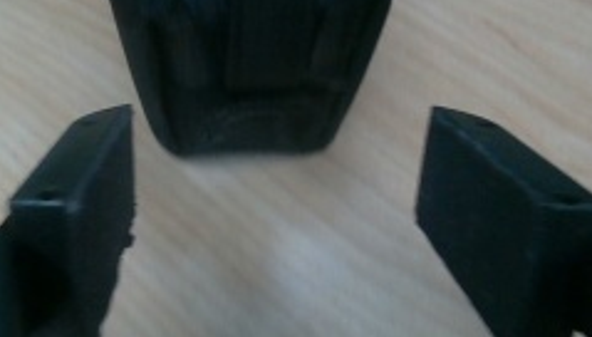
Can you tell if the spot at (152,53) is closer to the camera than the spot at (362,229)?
Yes.
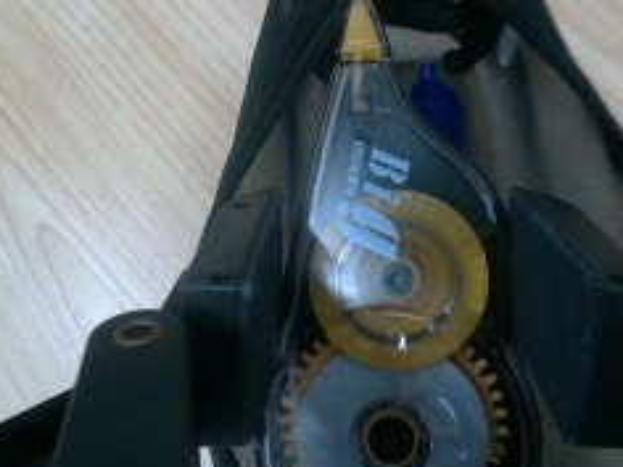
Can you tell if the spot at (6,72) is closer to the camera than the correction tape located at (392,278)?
No.
